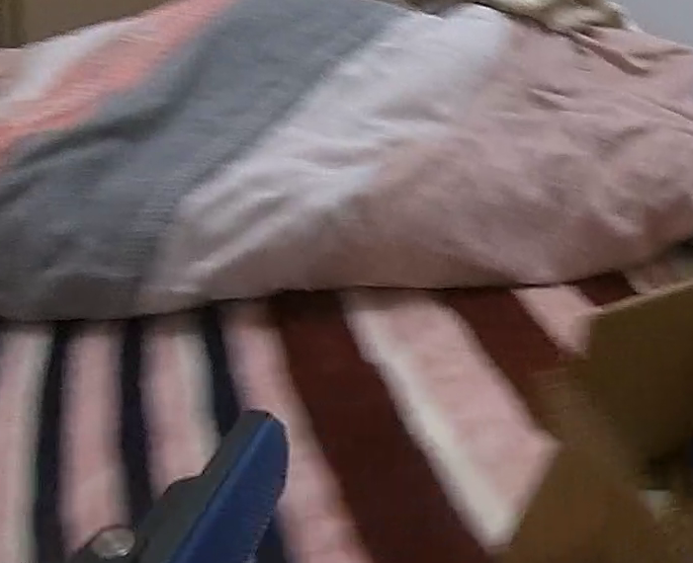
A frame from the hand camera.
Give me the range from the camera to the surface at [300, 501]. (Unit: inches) 14.1 inches.
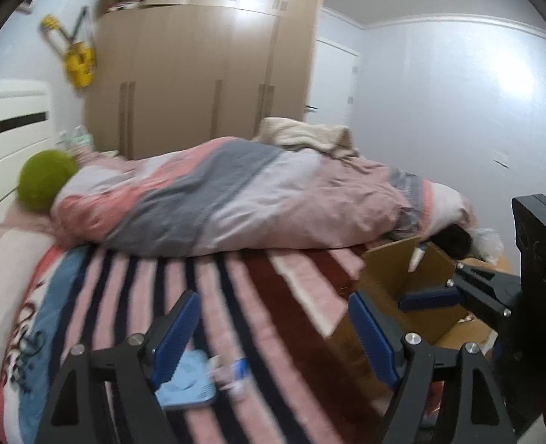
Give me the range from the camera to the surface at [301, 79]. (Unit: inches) 76.1 inches.
